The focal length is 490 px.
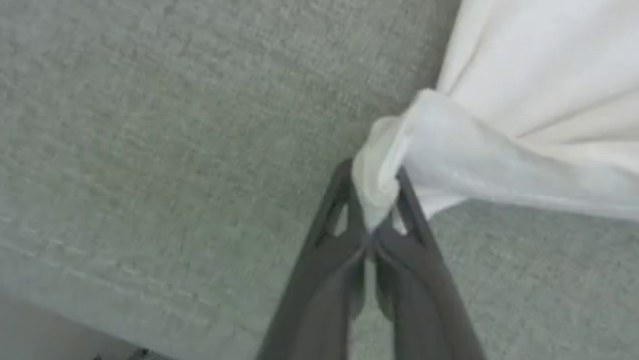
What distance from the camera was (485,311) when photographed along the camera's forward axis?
0.432ft

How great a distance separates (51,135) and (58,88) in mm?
11

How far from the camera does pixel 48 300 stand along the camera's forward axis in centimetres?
12.7

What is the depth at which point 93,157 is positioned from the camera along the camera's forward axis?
0.386 feet

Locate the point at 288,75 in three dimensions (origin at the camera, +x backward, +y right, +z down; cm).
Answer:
(-11.3, -0.7, -2.5)

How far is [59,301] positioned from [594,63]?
14.6 centimetres

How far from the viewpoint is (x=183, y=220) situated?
122 millimetres

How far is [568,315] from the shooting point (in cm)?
13.3

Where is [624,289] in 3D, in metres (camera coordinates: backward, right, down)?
(-0.131, 0.085, 0.031)

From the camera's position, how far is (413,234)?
0.09 metres

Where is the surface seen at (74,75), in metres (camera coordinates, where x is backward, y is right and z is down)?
(-0.114, -0.057, -0.025)

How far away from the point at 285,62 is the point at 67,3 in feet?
0.17

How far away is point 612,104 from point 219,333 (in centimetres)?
11.5

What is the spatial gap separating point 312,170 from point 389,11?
0.139ft

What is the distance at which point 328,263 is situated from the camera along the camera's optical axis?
0.264 feet

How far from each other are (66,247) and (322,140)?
6.8cm

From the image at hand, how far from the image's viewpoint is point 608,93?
11.4 cm

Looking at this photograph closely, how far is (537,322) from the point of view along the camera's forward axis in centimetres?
13.3
